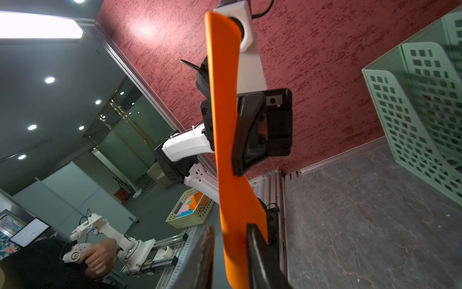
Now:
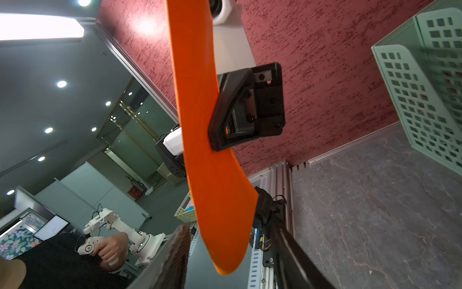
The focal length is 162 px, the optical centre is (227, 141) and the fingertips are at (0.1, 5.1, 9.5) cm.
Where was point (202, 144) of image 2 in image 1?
[226, 169]
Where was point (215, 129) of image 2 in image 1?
[238, 156]
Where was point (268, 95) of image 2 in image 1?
[279, 119]
